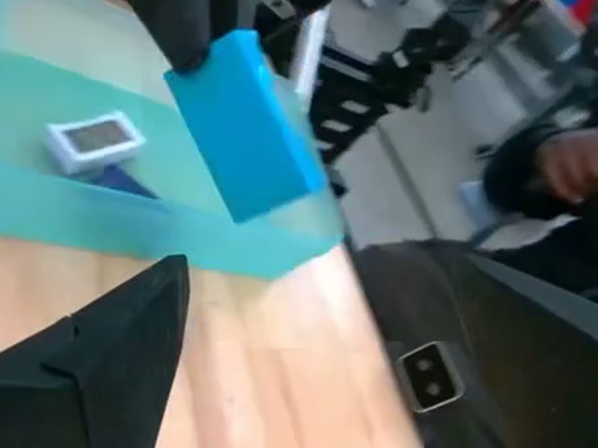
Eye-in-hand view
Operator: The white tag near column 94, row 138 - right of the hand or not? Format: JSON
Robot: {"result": false}
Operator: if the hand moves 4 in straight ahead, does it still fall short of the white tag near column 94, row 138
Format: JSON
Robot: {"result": true}
